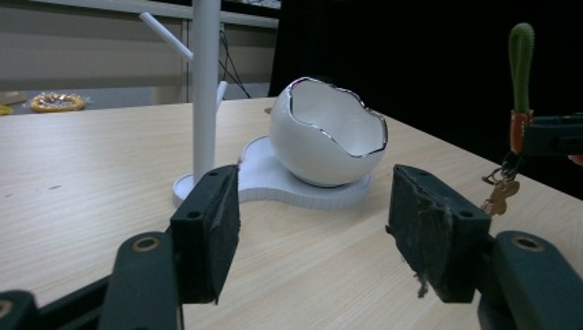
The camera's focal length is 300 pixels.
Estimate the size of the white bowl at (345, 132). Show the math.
Actual span ≈ 12.5 cm
Edges: (272, 109), (378, 161)
Apparent span = √((378 − 272)² + (161 − 109)²) = 118 px
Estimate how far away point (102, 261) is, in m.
0.220
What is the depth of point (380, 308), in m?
0.226
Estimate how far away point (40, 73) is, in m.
1.254
